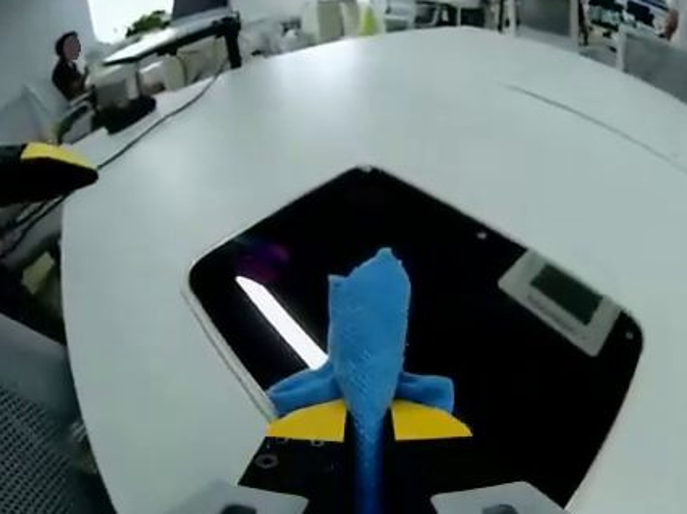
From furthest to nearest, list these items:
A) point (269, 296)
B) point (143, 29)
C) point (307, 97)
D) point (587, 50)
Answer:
point (143, 29)
point (587, 50)
point (307, 97)
point (269, 296)

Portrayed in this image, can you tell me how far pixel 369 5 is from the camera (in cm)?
302.6

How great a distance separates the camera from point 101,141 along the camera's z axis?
0.429 meters

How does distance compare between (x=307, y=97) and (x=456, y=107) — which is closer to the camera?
(x=456, y=107)

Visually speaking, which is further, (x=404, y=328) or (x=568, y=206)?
(x=568, y=206)

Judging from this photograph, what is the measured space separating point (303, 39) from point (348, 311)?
4.737 meters

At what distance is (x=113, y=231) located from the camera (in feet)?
0.802

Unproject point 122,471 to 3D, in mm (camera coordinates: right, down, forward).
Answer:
(-106, 103, 114)

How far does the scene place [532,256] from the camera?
0.181 metres

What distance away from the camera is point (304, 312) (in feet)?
0.558

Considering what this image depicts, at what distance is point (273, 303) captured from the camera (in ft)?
0.579

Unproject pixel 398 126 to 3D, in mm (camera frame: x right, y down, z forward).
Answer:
(55, -130, 323)

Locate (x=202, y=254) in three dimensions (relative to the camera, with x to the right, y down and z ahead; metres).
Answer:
(-0.091, -0.001, 0.208)

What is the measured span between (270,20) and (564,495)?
16.707ft

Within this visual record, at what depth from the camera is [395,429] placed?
8.7cm

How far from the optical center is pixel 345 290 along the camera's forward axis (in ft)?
0.430

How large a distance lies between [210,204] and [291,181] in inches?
2.64

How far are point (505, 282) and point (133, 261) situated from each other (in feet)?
0.804

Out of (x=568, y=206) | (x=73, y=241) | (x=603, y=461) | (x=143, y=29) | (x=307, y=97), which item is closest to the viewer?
(x=603, y=461)

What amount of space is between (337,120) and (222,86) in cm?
30.6

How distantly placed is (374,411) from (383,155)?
0.228 meters

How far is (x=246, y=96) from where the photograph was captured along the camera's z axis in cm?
44.5

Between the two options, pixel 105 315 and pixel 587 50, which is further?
pixel 587 50
